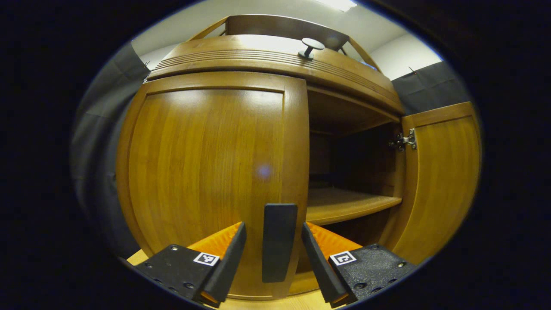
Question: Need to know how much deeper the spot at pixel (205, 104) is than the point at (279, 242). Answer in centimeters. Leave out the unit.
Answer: 2.7

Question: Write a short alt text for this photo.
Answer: A fisheye view of a gripper in front of a wooden cabinet with one door open and one door closed.

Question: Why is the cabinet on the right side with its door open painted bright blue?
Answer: It isn't blue; the cabinet is a brown wood color.

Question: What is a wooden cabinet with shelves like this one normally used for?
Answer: Storing things

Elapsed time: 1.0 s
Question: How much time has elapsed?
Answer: The elapsed time is 1.0 s.

